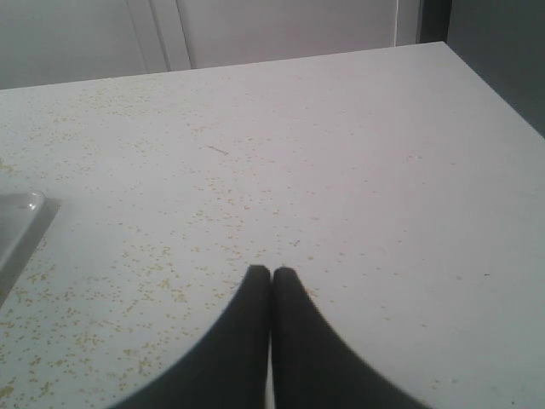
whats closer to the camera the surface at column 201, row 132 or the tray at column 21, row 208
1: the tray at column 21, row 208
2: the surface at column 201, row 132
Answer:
1
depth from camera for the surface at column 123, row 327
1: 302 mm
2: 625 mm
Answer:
1
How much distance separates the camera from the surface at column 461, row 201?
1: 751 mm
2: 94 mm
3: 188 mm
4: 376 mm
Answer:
4
